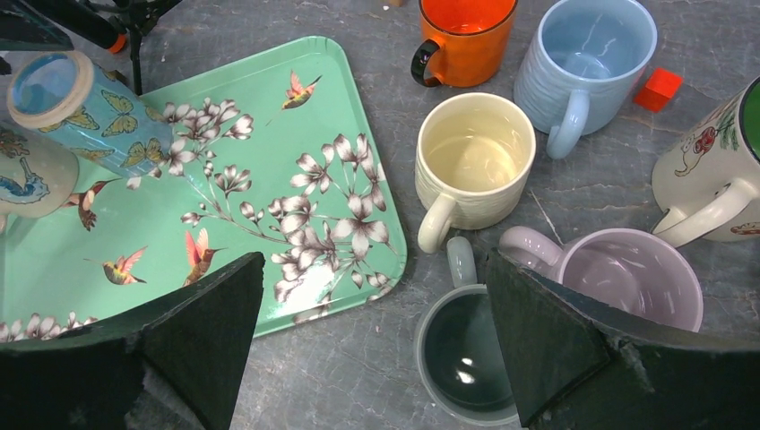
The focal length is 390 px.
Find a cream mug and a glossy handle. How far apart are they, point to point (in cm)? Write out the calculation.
Cream mug: pixel (476, 141), depth ≈ 38.3 cm
Glossy handle: pixel (565, 133), depth ≈ 31.4 cm
Offset in the image plane ≈ 5.6 cm
Depth offset = 38.3 − 31.4 = 6.9 cm
Straight-line distance = √(offset in the image plane² + depth offset²) = √(5.6² + 6.9²) = 8.9 cm
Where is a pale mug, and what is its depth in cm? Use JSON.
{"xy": [705, 174], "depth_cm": 28.4}
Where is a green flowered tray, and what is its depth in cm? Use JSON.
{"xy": [267, 185], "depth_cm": 40.8}
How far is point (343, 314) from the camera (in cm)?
36.3
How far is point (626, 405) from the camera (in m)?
0.066
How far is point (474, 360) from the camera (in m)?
0.334
